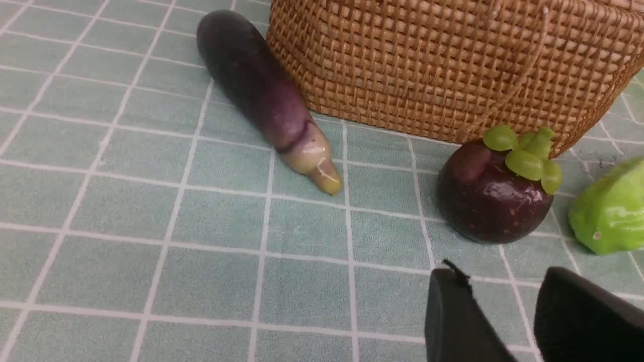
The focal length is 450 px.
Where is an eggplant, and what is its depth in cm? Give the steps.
Location: (249, 74)
Endpoints: (248, 119), (296, 86)
Size in the image = √((296 - 248)² + (119 - 86)²) = 58 px
Actual size ≈ 3.8 cm
Distance = focal length · actual size / size in the image = 450 · 3.8 / 58 = 29.5 cm
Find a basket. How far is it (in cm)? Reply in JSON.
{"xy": [434, 69], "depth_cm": 29.2}
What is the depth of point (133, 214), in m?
0.239
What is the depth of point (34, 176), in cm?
24.1
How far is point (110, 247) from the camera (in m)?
0.223
